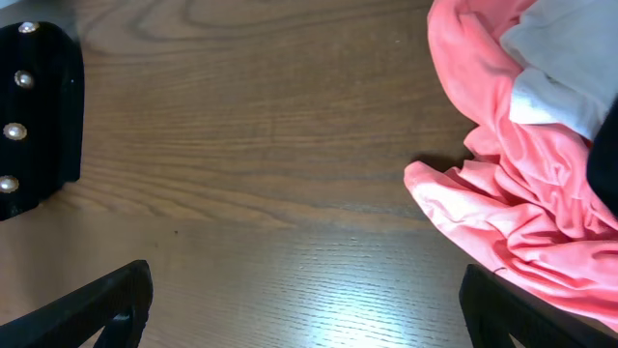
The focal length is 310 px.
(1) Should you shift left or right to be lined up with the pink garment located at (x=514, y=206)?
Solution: Right.
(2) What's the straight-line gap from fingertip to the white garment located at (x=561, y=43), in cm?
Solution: 21.6 centimetres.
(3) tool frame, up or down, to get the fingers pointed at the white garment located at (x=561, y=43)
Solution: Up.
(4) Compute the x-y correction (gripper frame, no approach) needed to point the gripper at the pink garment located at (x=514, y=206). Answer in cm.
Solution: Right 14.2 centimetres / down 3.9 centimetres.
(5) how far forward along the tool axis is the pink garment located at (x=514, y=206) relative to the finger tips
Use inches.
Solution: 4.5 inches.
